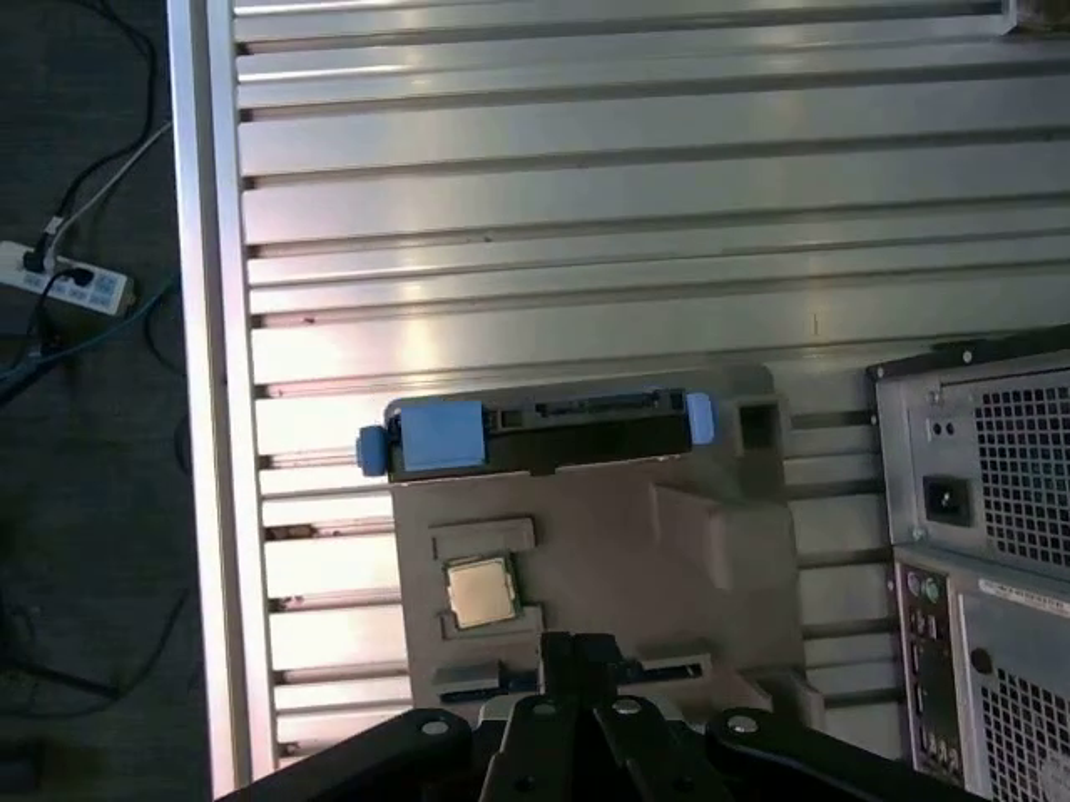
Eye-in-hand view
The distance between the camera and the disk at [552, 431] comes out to 9 in.
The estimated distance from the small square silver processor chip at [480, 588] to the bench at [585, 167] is 10 in.
